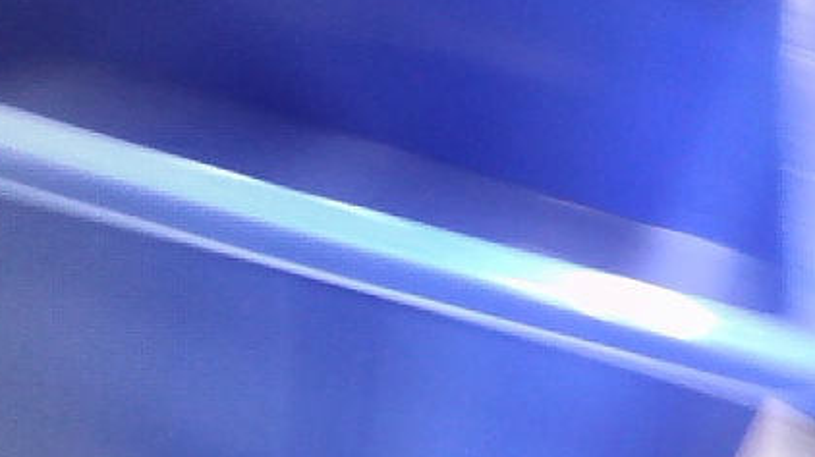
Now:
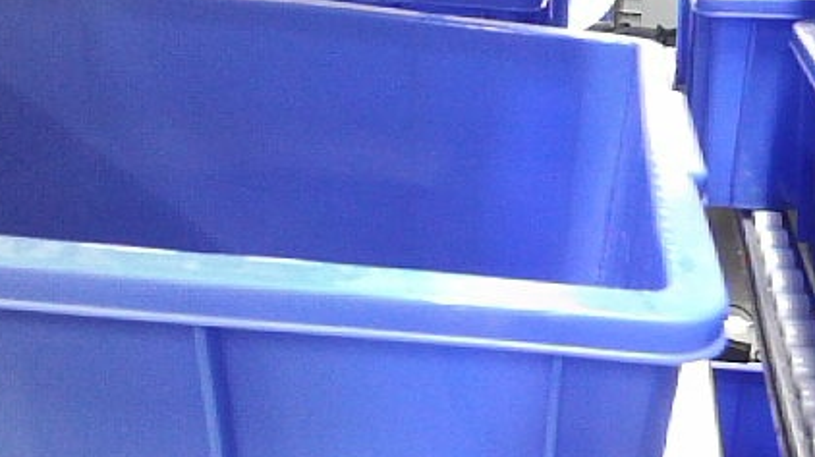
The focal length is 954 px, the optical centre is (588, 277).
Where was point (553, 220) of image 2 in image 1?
[659, 161]
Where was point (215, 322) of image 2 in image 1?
[318, 279]
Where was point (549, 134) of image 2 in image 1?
[673, 69]
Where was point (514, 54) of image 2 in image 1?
out of view
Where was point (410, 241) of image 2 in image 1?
[506, 157]
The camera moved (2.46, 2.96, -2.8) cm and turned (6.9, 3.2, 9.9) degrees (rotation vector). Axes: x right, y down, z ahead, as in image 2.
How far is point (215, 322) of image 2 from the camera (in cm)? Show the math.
In image 1: (318, 279)
Lens distortion: small
With the camera's turn undone = (318, 279) rotated by (-6.9, -3.2, -9.9) degrees = (271, 448)
Disparity in y = 448 - 322 = 126 px
Pixels from centre = 448 - 277 = 171 px
Depth = (focal length * move down - pixels from centre * move ahead) / disparity = (954 * 2.96 - 171 * (-2.8)) / 126 = (2823.84 - (-478.8)) / 126 = 3302.64 / 126 = 26.2 cm
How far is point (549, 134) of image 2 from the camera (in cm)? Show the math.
In image 1: (673, 69)
Lens distortion: small
With the camera's turn undone = (673, 69) rotated by (-6.9, -3.2, -9.9) degrees = (592, 180)
Disparity in y = 180 - 134 = 46 px
Pixels from centre = 180 - 277 = -97 px
Depth = (focal length * move down - pixels from centre * move ahead) / disparity = (954 * 2.96 - (-97) * (-2.8)) / 46 = (2823.84 - 271.6) / 46 = 2552.24 / 46 = 55.5 cm
